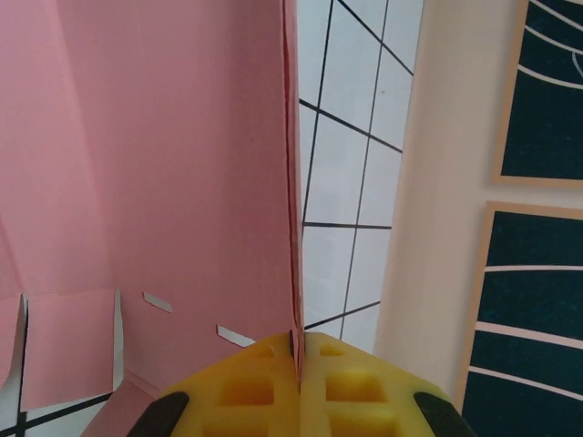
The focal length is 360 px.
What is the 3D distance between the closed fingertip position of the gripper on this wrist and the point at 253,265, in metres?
0.04

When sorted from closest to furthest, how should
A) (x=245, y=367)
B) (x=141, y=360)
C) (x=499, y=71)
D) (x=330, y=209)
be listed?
(x=245, y=367)
(x=141, y=360)
(x=330, y=209)
(x=499, y=71)

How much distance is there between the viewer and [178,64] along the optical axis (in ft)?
0.43

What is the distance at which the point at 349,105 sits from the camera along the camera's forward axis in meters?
0.35

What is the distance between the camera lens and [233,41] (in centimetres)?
10.9

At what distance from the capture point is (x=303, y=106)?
29.5 centimetres

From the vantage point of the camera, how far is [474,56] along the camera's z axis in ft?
1.49

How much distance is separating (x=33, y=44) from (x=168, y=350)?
0.510 ft

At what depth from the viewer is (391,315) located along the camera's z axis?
497mm

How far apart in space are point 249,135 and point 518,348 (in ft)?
1.47

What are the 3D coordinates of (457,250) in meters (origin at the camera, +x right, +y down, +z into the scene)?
(0.213, 0.036, 0.458)

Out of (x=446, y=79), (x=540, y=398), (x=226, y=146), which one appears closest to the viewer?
(x=226, y=146)

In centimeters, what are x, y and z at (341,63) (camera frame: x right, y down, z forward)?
(4.6, -14.6, 32.9)

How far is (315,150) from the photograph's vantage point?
317 mm

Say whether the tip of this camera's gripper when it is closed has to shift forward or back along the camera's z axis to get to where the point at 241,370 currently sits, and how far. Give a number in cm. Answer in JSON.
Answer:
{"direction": "back", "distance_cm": 2.2}

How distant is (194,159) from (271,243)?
0.05 metres

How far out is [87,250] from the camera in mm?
186

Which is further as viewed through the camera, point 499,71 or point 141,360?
point 499,71

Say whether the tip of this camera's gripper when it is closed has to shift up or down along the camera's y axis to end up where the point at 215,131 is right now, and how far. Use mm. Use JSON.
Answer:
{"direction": "up", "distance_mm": 66}

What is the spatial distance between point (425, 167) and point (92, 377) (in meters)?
0.44

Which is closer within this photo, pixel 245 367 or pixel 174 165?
pixel 245 367

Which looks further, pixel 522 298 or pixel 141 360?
pixel 522 298

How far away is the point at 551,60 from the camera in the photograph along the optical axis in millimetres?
406

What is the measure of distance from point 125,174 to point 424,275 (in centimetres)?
41.5

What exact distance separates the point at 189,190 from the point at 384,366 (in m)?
0.10

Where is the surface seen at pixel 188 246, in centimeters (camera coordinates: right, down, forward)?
(-4.4, 1.0, 15.5)

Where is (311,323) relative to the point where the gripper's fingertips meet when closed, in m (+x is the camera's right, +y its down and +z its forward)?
(0.017, 0.064, 0.256)
